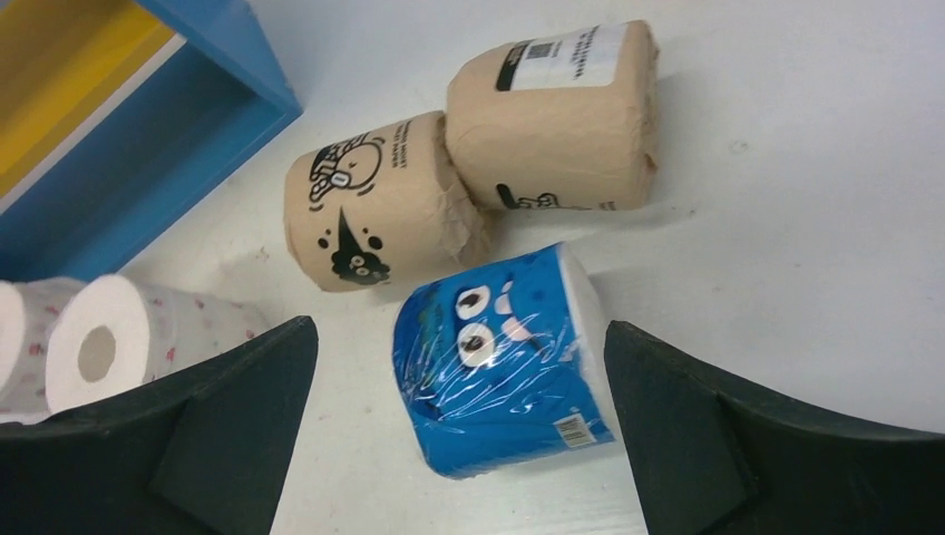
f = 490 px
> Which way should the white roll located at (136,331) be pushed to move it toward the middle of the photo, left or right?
Right.
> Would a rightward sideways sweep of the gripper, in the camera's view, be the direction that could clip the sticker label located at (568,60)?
Yes.
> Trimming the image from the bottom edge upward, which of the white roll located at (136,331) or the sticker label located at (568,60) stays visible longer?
The sticker label.
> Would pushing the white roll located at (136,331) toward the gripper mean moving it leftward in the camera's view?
No.
